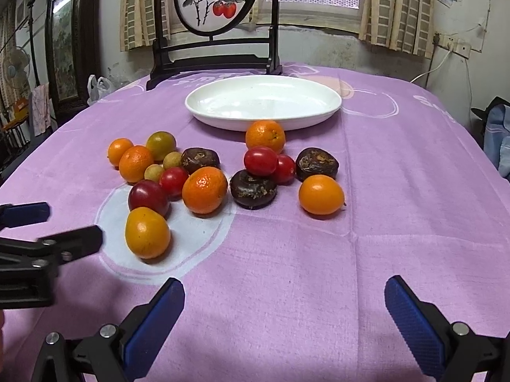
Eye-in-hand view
true width of the red tomato at (260, 159): 3 cm
closest to lens, the white plate at (229, 104) or the red tomato at (260, 159): the red tomato
